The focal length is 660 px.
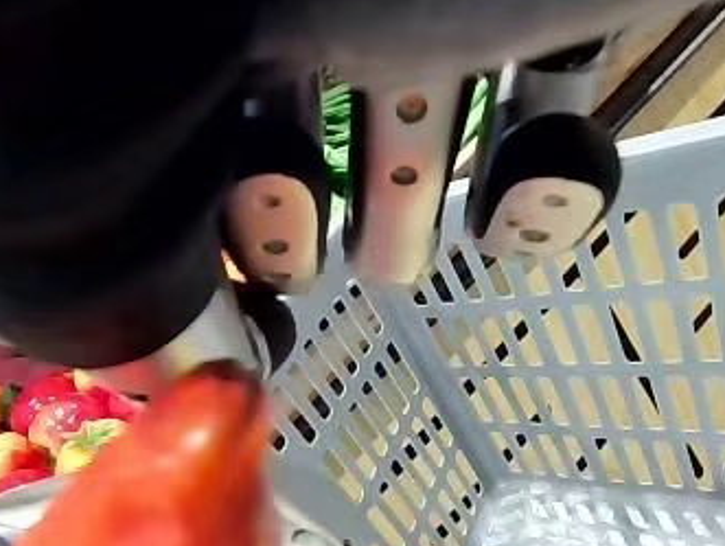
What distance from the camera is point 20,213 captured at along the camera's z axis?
5.6cm

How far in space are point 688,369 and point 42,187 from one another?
29.2 centimetres

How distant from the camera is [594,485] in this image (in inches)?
14.73

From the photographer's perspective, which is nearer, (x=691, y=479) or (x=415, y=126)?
(x=415, y=126)

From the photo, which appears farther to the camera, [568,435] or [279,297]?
[568,435]

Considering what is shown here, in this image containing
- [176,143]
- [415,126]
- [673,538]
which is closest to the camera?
[176,143]

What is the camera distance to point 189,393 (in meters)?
0.10

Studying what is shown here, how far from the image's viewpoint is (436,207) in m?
0.10

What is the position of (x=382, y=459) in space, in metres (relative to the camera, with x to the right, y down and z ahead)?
(0.011, 0.102, 0.355)

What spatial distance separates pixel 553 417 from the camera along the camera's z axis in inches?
14.24

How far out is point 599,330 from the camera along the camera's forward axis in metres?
0.30

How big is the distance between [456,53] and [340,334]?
0.28 meters

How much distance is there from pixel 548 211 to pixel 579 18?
4.3 centimetres

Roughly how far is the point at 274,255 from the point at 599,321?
0.23 meters

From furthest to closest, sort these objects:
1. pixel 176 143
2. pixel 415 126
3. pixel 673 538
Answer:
pixel 673 538 > pixel 415 126 > pixel 176 143

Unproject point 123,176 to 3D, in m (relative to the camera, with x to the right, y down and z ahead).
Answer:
(-0.022, -0.009, 0.059)

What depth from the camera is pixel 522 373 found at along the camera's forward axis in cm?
35.1

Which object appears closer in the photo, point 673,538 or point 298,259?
point 298,259

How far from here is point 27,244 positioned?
0.06 meters

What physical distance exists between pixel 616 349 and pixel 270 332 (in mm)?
230

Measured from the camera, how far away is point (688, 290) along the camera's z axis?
0.919 feet

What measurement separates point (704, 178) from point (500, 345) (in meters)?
0.12

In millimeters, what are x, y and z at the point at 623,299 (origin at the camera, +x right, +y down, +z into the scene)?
(107, 12, 286)
